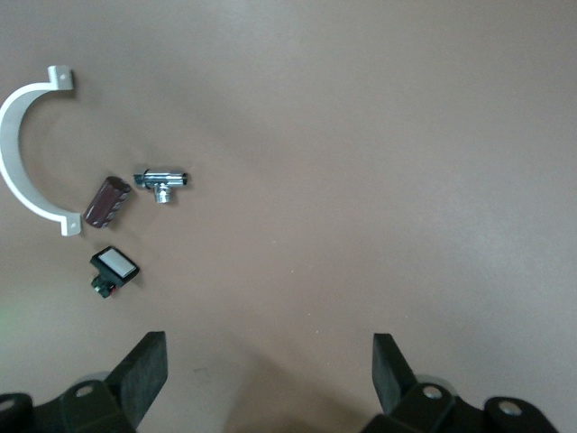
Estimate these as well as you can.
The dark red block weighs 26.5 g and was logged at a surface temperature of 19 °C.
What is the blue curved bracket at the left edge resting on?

The bracket is white; it's on a plain, flat surface.

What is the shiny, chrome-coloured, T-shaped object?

A metal pipe fitting

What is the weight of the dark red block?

26.5 g

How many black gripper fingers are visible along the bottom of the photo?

Two

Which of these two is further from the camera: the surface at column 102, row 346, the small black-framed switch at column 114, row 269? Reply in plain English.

Checking the surface at column 102, row 346 against the small black-framed switch at column 114, row 269, the farther from the camera turns out to be the surface at column 102, row 346.

